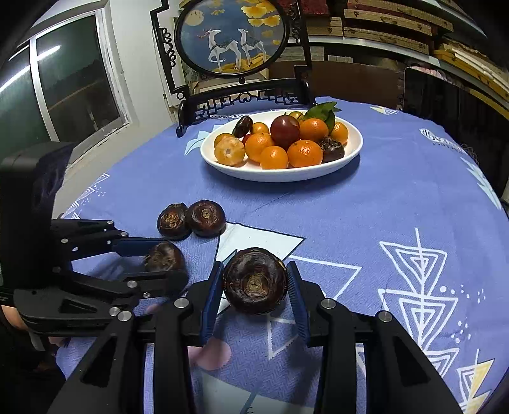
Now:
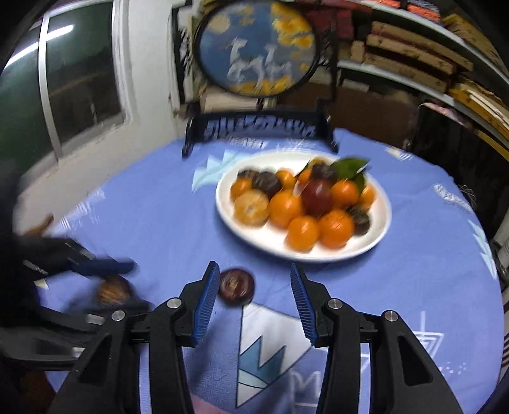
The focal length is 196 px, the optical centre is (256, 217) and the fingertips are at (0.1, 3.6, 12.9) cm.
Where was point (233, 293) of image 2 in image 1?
[208, 221]
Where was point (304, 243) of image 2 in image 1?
[275, 165]
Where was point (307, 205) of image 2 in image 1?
[277, 140]
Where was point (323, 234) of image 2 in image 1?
[293, 159]
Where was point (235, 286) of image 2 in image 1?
[208, 215]
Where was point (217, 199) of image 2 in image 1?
[201, 151]
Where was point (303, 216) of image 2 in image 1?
[273, 146]
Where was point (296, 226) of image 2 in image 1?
[266, 154]
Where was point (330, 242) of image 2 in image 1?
[300, 164]
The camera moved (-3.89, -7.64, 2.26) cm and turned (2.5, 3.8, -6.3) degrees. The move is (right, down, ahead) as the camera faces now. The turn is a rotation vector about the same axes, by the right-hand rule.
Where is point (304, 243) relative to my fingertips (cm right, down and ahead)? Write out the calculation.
Match in image 1: (275, 165)
Lens distortion: small
With the camera's turn undone = (275, 165) rotated by (-2.5, -3.8, 6.3) degrees = (267, 176)
Parallax in y = 176 - 243 = -67 px
Pixels from centre = 176 - 217 = -41 px
Depth = (focal length · move down - pixels from centre · move ahead) / parallax = (196 · (-7.64) - (-41) · 2.26) / (-67) = (-1497.44 - (-92.66)) / (-67) = -1404.78 / (-67) = 21.0 cm
Right of the camera ≈ 5.4 cm
Down from the camera ≈ 2.9 cm
From the fingertips = (right, down, depth) - fingertips = (5.4, 2.9, 21.0) - (0.1, 3.6, 12.9) = (5.3, -0.7, 8.1) cm
If I closed now, would that point be between the fingertips? no
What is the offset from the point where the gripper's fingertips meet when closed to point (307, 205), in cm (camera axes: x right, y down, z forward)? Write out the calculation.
Match in image 1: (277, 140)
Lens distortion: too large to triangulate
Estimated depth ≈ 22.3 cm
Right of the camera = (x - centre x) · depth / focal length = (307 - 256) · 22.3 / 196 = 5.8 cm
Down from the camera = (y - centre y) · depth / focal length = (205 - 217) · 22.3 / 196 = -1.4 cm
From the fingertips = (right, down, depth) - fingertips = (5.8, -1.4, 22.3) - (0.1, 3.6, 12.9) = (5.7, -5.0, 9.4) cm
If I closed now, would that point be between the fingertips? no
